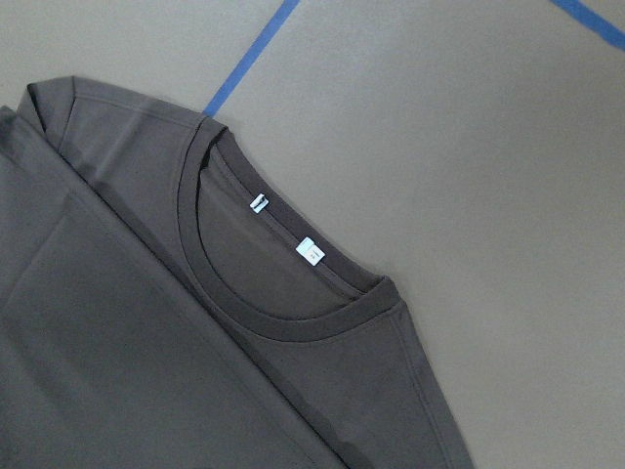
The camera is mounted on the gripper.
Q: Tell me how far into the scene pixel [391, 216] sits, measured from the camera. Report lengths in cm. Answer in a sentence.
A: Measured from the camera, pixel [391, 216] is 32.0 cm away.
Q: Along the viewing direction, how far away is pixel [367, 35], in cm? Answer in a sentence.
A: The distance between the lens and pixel [367, 35] is 32.2 cm.
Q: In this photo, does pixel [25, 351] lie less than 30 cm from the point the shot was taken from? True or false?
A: false
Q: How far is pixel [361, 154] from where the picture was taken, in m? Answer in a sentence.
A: The depth of pixel [361, 154] is 0.325 m.
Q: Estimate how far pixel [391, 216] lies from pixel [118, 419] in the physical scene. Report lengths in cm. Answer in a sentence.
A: The real-world distance between pixel [118, 419] and pixel [391, 216] is approximately 28.5 cm.
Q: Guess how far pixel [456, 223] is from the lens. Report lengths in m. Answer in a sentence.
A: Pixel [456, 223] sits 0.308 m from the camera.
